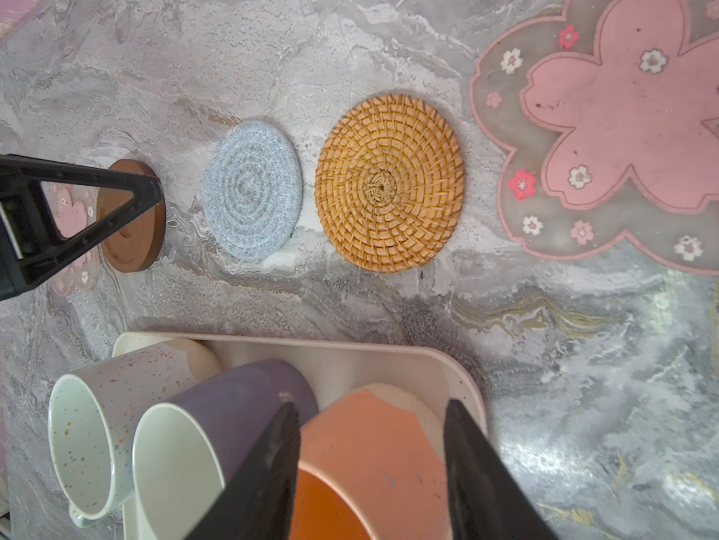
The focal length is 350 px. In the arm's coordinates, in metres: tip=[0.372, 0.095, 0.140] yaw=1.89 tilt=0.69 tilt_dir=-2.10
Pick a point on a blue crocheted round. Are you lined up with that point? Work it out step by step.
Blue crocheted round: at (254, 185)
Where the gripper would land if lowered straight down: (468, 319)
Error right in the image ≈ -0.171 m
Error up in the image ≈ 0.085 m
Image right, in the arm's axes = (cos(yaw), sin(yaw)) = (cos(1.89), sin(1.89)) = (-0.314, 0.949)
Image up, in the arm's axes = (-sin(yaw), cos(yaw)) = (-0.949, -0.314)
Move = error right · image right + error up · image up = -0.171 · (-0.314, 0.949) + 0.085 · (-0.949, -0.314) = (-0.027, -0.189) m
Target = tip + move = (0.372, 0.095) + (-0.027, -0.189) = (0.345, -0.094) m
Distance to move = √((-0.027)² + (-0.189)²) = 0.191 m
Lined up (within 0.02 m)? 0.191 ≥ 0.02, so no
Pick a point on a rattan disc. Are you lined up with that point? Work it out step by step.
Rattan disc: at (391, 174)
Where the gripper would land if lowered straight down: (468, 319)
Error right in the image ≈ -0.045 m
Error up in the image ≈ 0.082 m
Image right, in the arm's axes = (cos(yaw), sin(yaw)) = (cos(1.89), sin(1.89)) = (-0.314, 0.949)
Image up, in the arm's axes = (-sin(yaw), cos(yaw)) = (-0.949, -0.314)
Move = error right · image right + error up · image up = -0.045 · (-0.314, 0.949) + 0.082 · (-0.949, -0.314) = (-0.064, -0.068) m
Target = tip + move = (0.372, 0.095) + (-0.064, -0.068) = (0.308, 0.027) m
Distance to move = √((-0.064)² + (-0.068)²) = 0.093 m
Lined up (within 0.02 m)? 0.093 ≥ 0.02, so no
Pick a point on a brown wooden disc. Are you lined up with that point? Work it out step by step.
Brown wooden disc: at (133, 246)
Where the gripper would land if lowered straight down: (468, 319)
Error right in the image ≈ -0.331 m
Error up in the image ≈ 0.038 m
Image right, in the arm's axes = (cos(yaw), sin(yaw)) = (cos(1.89), sin(1.89)) = (-0.314, 0.949)
Image up, in the arm's axes = (-sin(yaw), cos(yaw)) = (-0.949, -0.314)
Move = error right · image right + error up · image up = -0.331 · (-0.314, 0.949) + 0.038 · (-0.949, -0.314) = (0.068, -0.326) m
Target = tip + move = (0.372, 0.095) + (0.068, -0.326) = (0.440, -0.231) m
Distance to move = √(0.068² + (-0.326)²) = 0.333 m
Lined up (within 0.02 m)? 0.333 ≥ 0.02, so no
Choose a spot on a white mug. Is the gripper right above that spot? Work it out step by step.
White mug: at (102, 396)
Where the gripper would land if lowered straight down: (468, 319)
Error right in the image ≈ -0.210 m
Error up in the image ≈ -0.049 m
Image right, in the arm's axes = (cos(yaw), sin(yaw)) = (cos(1.89), sin(1.89)) = (-0.314, 0.949)
Image up, in the arm's axes = (-sin(yaw), cos(yaw)) = (-0.949, -0.314)
Move = error right · image right + error up · image up = -0.210 · (-0.314, 0.949) + (-0.049) · (-0.949, -0.314) = (0.112, -0.184) m
Target = tip + move = (0.372, 0.095) + (0.112, -0.184) = (0.484, -0.089) m
Distance to move = √(0.112² + (-0.184)²) = 0.215 m
Lined up (within 0.02 m)? 0.215 ≥ 0.02, so no
